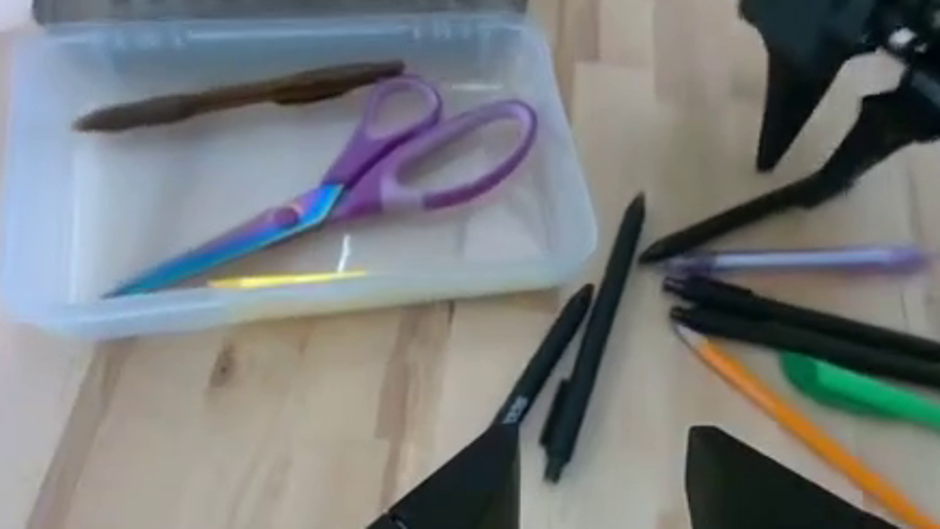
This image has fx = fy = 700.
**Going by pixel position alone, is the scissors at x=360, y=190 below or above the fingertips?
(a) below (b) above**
(b)

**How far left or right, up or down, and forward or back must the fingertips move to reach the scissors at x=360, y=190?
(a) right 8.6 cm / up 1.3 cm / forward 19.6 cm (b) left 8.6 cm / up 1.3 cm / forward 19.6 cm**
(b)

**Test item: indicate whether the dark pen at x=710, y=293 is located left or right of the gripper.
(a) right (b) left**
(a)

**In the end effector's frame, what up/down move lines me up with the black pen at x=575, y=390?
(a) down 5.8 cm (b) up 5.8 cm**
(a)

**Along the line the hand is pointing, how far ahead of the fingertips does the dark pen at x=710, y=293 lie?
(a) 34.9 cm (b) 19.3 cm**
(b)

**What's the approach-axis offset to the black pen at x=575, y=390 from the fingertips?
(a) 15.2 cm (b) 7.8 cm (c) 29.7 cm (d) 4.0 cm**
(a)

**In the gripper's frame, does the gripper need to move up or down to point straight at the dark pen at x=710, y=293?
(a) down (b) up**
(a)

